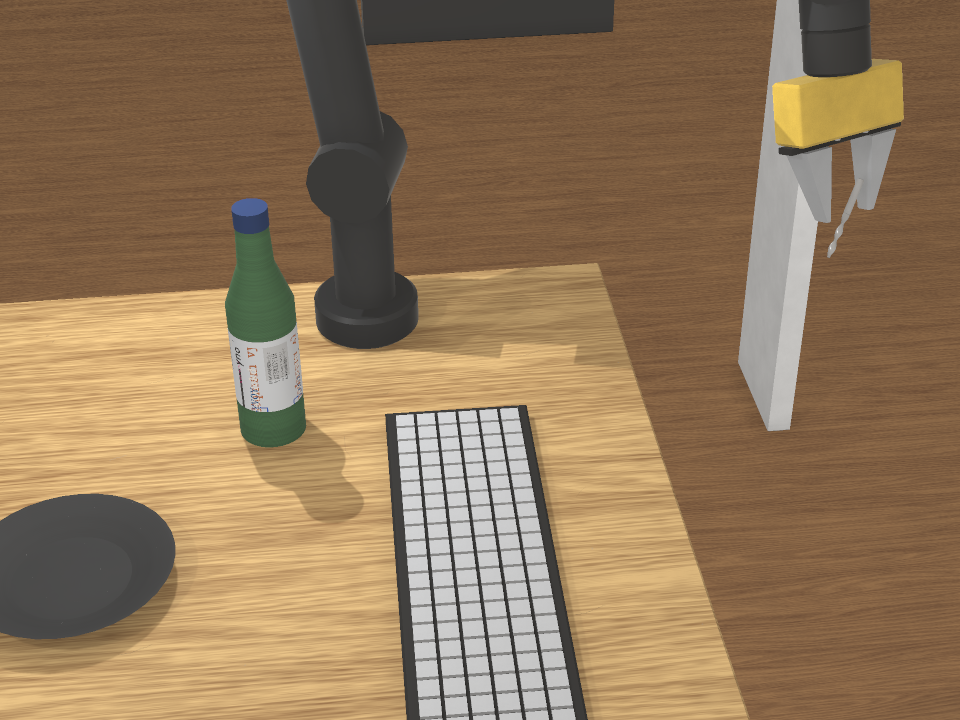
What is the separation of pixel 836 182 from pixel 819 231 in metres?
0.24

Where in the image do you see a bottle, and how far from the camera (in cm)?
(263,335), 132.6 cm

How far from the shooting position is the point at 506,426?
4.562ft

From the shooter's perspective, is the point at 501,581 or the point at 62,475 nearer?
the point at 501,581

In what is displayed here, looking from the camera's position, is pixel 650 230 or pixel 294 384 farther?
pixel 650 230

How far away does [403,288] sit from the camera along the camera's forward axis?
154.5 cm

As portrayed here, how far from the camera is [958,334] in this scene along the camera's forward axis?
10.307 feet

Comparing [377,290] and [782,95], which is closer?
[782,95]

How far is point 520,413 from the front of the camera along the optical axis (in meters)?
1.41

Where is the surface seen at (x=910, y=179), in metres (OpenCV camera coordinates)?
(1.019, -0.427, 3.669)

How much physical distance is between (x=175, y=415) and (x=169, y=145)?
252.5 centimetres

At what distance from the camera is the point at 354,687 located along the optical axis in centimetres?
116.1

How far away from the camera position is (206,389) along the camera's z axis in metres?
1.47

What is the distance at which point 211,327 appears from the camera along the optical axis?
1.55 meters

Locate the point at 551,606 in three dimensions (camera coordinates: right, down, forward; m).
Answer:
(0.056, 0.192, 1.205)

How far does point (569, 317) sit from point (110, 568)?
1.762 ft

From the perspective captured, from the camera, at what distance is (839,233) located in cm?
140.3

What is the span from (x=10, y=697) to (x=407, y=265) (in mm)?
2275
